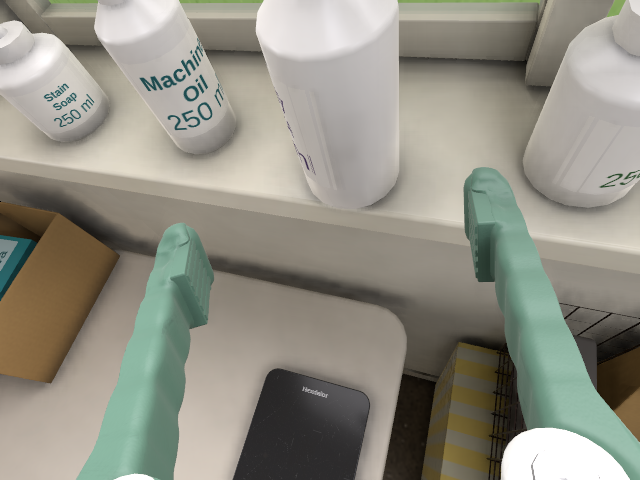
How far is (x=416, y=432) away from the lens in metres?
1.223

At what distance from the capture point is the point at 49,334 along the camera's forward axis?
69.0cm

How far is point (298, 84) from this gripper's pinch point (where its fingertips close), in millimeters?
77

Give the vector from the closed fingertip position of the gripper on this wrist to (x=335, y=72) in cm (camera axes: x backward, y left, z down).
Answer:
(-0.9, -0.3, -7.4)

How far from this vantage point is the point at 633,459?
0.064 meters

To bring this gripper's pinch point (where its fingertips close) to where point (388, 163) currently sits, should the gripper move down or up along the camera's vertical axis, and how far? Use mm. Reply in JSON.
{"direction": "up", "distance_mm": 46}

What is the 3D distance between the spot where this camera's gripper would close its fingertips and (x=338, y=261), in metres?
0.446

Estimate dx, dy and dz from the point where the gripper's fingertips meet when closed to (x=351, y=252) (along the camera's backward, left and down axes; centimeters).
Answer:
(-39.9, -4.1, 2.3)

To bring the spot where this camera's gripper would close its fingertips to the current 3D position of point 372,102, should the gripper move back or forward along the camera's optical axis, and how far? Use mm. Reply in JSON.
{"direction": "forward", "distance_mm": 33}

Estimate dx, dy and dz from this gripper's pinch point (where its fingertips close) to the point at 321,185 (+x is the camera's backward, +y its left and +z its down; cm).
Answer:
(-9.8, 0.4, -3.3)

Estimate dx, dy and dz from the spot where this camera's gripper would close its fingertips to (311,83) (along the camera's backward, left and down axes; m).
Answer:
(-0.016, 0.009, -0.071)

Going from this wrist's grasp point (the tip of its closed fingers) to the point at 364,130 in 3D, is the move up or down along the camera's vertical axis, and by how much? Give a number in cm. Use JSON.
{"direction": "up", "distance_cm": 5.7}

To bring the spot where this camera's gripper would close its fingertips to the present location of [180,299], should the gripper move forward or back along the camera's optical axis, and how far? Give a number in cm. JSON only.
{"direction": "back", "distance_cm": 3.1}

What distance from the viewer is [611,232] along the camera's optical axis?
25.2cm

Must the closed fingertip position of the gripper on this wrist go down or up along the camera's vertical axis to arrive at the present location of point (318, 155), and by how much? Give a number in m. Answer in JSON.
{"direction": "up", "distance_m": 0.047}

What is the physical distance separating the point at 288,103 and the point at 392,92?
0.189ft

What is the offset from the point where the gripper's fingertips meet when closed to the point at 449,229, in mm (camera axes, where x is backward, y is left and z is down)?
(-105, -88, -3)

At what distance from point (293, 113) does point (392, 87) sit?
5.6 cm

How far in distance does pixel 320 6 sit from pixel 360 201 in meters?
0.137

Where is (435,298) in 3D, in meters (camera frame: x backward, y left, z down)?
(-0.645, -0.189, 0.096)
